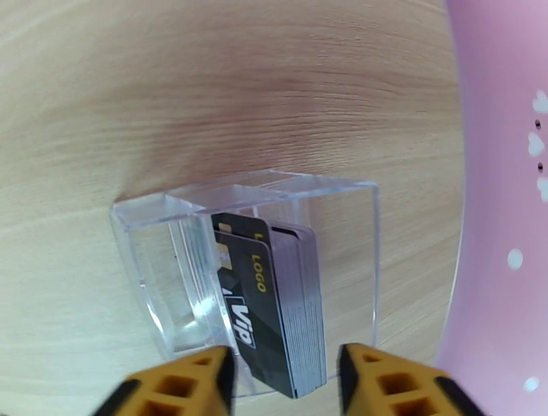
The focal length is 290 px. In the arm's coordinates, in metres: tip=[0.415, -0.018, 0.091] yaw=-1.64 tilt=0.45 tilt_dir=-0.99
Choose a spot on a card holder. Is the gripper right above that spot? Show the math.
Card holder: at (172, 256)
Where the gripper would land: (269, 323)
Offset right in the image ≈ -0.038 m
Offset up in the image ≈ 0.013 m
Image right, in the arm's axes = (cos(yaw), sin(yaw)) = (cos(-1.64), sin(-1.64)) = (-0.069, -0.998)
Image up, in the arm's axes = (-sin(yaw), cos(yaw)) = (0.998, -0.069)
Move = offset right × image right + offset up × image up = -0.038 × (-0.069, -0.998) + 0.013 × (0.998, -0.069) = (0.016, 0.037) m
New position = tip + move = (0.415, -0.018) + (0.016, 0.037) = (0.431, 0.019) m
Distance to move = √(0.016² + 0.037²) = 0.040 m
Lined up (within 0.02 m)? 0.040 ≥ 0.02, so no
